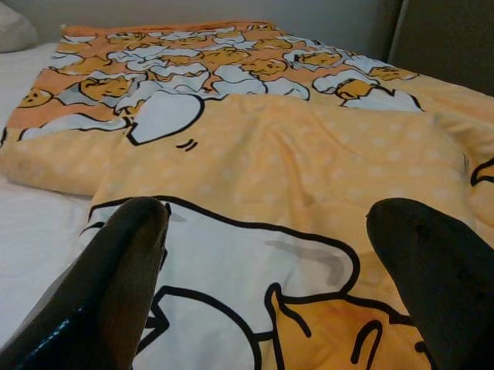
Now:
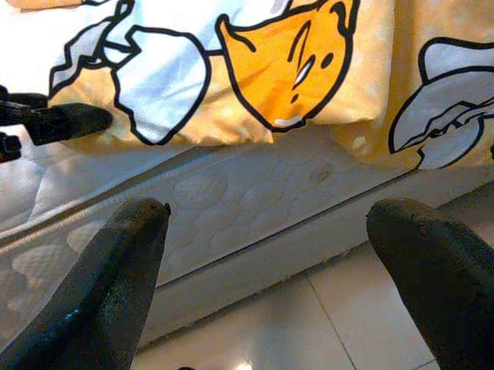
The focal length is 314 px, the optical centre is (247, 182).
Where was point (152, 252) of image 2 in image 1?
on the gripper
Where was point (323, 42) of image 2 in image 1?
out of view
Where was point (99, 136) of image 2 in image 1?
out of view
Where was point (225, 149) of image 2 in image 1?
out of view
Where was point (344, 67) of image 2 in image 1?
out of view
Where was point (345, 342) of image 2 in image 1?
out of view
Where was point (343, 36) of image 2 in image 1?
out of view
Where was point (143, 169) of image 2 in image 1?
out of view
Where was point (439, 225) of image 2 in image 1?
on the gripper
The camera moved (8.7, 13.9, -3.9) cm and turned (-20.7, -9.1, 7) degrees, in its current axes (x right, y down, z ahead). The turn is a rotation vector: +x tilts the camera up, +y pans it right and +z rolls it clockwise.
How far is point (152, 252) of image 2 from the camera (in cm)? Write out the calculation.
In image 1: it moves with the camera, so can't triangulate
Depth ~ 8.5 cm
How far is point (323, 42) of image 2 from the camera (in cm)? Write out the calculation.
In image 1: out of view, so can't triangulate
Depth ~ 23.5 cm
